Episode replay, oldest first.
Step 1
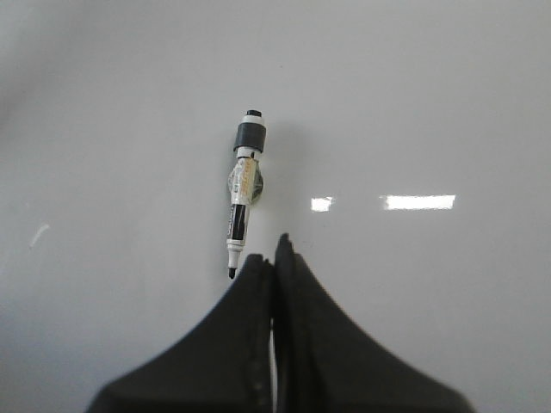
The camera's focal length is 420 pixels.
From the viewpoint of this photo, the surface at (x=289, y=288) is 100 mm away.
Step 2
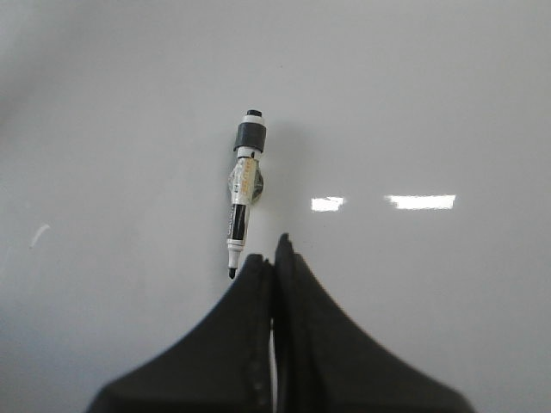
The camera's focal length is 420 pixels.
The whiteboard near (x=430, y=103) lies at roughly 379 mm from the camera.
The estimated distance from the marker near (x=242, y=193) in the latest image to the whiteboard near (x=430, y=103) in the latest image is 188 mm.
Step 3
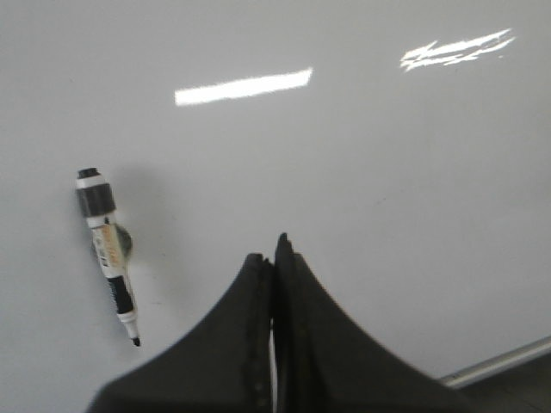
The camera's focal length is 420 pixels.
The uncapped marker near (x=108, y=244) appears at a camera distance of 315 mm.
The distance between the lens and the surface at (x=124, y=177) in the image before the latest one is 369 mm.
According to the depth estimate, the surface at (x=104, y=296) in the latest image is 343 mm from the camera.
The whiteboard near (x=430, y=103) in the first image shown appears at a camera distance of 379 mm.
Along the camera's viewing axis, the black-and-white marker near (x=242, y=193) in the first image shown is 340 mm out.
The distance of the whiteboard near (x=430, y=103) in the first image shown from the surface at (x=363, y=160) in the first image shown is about 80 mm.
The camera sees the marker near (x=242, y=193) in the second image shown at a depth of 340 mm.
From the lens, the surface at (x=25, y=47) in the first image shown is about 390 mm away.
